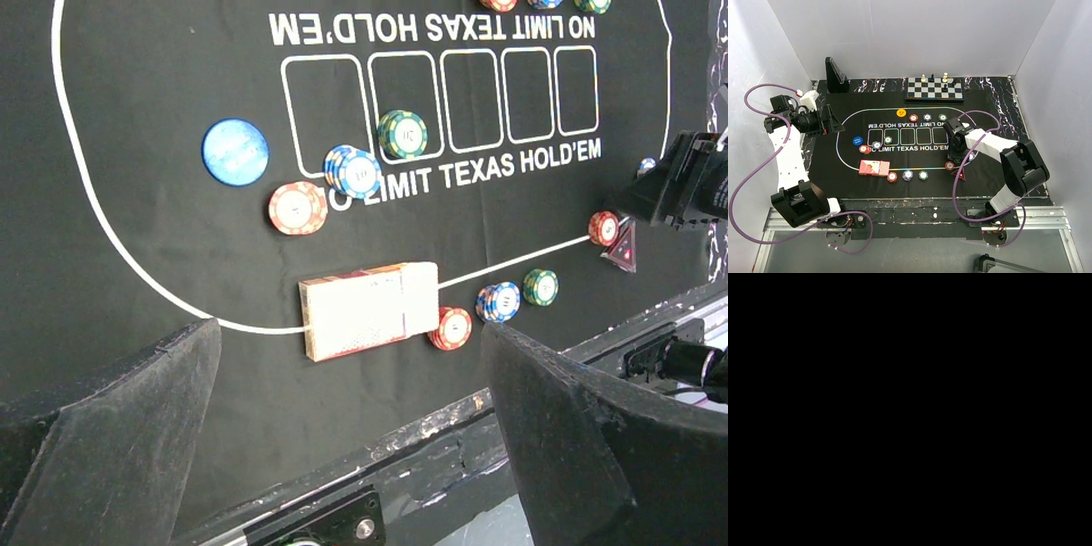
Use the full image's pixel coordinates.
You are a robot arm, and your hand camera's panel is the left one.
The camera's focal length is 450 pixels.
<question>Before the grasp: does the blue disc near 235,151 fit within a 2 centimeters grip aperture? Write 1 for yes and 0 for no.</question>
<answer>0</answer>
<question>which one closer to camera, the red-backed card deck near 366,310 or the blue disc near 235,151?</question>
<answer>blue disc</answer>
